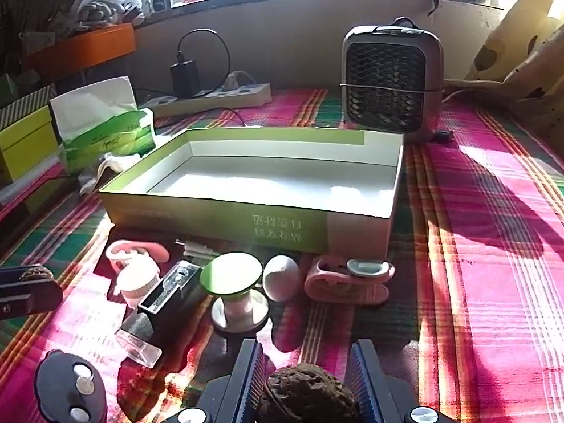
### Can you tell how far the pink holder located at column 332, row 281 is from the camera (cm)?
19.1 centimetres

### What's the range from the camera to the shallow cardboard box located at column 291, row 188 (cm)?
30.2 centimetres

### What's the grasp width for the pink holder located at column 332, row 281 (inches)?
1.0 inches

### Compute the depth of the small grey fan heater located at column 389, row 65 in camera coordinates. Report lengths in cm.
32.2 centimetres

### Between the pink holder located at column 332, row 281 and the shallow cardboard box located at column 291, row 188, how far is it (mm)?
136 millimetres

